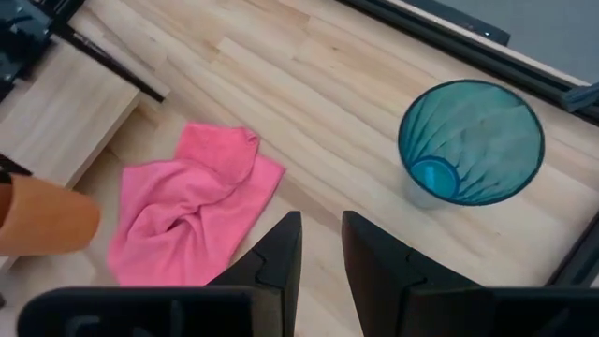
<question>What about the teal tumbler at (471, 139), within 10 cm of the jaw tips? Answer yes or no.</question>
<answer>no</answer>
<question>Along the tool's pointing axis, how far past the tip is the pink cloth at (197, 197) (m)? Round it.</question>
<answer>0.27 m</answer>
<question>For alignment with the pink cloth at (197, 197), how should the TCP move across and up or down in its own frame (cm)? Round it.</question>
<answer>14 cm to the left and 12 cm down</answer>
